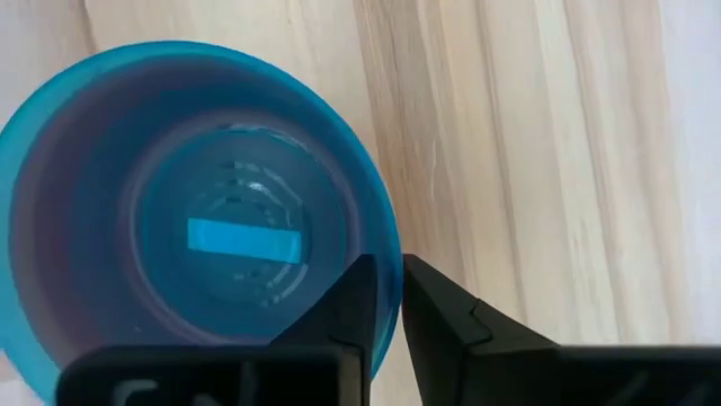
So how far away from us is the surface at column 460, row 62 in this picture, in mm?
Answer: 153 millimeters
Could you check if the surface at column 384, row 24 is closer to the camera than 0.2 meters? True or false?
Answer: true
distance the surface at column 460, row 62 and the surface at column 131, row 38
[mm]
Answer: 145 millimeters
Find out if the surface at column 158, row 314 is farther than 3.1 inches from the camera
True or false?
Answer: true
